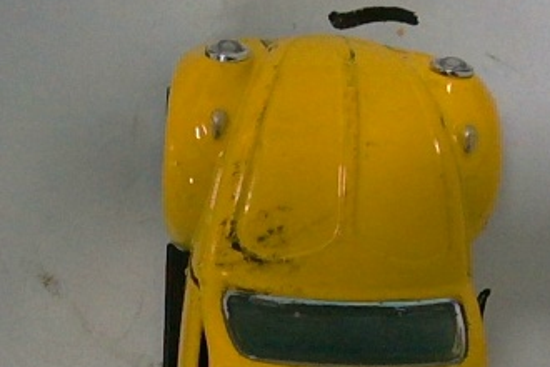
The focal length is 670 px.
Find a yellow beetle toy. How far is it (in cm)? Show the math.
Pixel: (335, 327)
Edge pixels: (180, 330), (482, 330)
Size in pixels = 482 - 180 = 302 px
Physical size ~ 3.7 cm
Distance = focal length * physical size / size in pixels = 670 * 3.7 / 302 = 8.2 cm
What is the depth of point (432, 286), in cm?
8.2
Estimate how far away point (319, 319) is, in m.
0.079
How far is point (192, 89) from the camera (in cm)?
8.4
